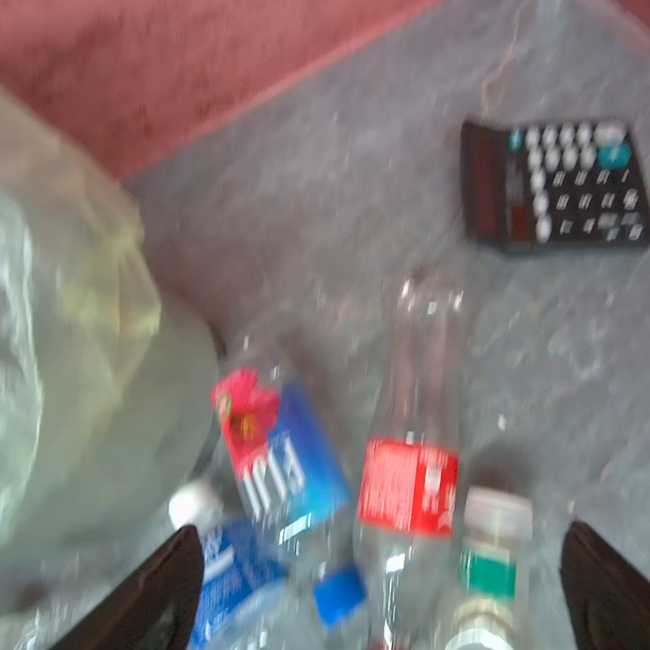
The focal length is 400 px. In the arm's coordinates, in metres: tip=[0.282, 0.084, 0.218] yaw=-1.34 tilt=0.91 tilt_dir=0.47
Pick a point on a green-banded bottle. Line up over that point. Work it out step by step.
Green-banded bottle: at (488, 564)
Going straight down, the gripper lands at: (461, 525)
Offset right in the image ≈ 0.015 m
Offset up in the image ≈ -0.019 m
Image right, in the arm's axes = (cos(yaw), sin(yaw)) = (cos(-1.34), sin(-1.34)) = (0.229, -0.973)
Image up, in the arm's axes = (-sin(yaw), cos(yaw)) = (0.973, 0.229)
Move = offset right × image right + offset up × image up = 0.015 × (0.229, -0.973) + (-0.019) × (0.973, 0.229) = (-0.015, -0.019) m
New position = tip + move = (0.282, 0.084) + (-0.015, -0.019) = (0.267, 0.065) m
Length of the move = √((-0.015)² + (-0.019)²) = 0.024 m
Lined up before moving (within 0.02 m)? 0.024 ≥ 0.02, so no
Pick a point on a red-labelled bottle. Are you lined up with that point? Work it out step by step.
Red-labelled bottle: at (410, 486)
Going straight down, the gripper lands at: (461, 525)
Offset right in the image ≈ -0.026 m
Offset up in the image ≈ 0.020 m
Image right, in the arm's axes = (cos(yaw), sin(yaw)) = (cos(-1.34), sin(-1.34)) = (0.229, -0.973)
Image up, in the arm's axes = (-sin(yaw), cos(yaw)) = (0.973, 0.229)
Move = offset right × image right + offset up × image up = -0.026 × (0.229, -0.973) + 0.020 × (0.973, 0.229) = (0.014, 0.030) m
New position = tip + move = (0.282, 0.084) + (0.014, 0.030) = (0.296, 0.114) m
Length of the move = √(0.014² + 0.030²) = 0.033 m
Lined up (within 0.02 m)? 0.033 ≥ 0.02, so no
